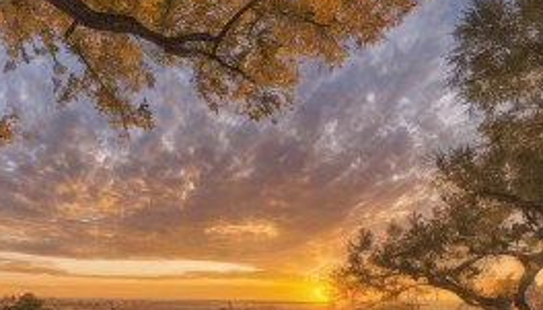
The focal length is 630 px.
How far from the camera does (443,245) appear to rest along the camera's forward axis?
18.7 meters

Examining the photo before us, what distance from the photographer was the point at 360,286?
19.6m

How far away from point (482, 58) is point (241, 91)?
4.07 meters

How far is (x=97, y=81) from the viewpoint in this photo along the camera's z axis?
27.4 feet

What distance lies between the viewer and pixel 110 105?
328 inches

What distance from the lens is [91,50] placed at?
8.48 meters

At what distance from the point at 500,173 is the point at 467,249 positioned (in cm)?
347

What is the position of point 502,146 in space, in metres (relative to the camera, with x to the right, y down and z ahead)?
(4.78, -0.12, 14.01)

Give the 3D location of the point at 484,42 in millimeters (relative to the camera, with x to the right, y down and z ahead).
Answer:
(3085, -1624, 9994)

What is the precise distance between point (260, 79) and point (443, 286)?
13.5 meters

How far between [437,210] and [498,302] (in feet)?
11.7

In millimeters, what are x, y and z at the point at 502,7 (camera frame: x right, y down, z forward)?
(3270, -2083, 9829)

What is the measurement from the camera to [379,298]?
19800 millimetres

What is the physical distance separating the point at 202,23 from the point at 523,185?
10673 millimetres

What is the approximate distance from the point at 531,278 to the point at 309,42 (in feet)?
46.9

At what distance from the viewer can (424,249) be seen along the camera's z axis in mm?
18849

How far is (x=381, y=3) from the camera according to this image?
297 inches

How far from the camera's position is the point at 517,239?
58.0 ft
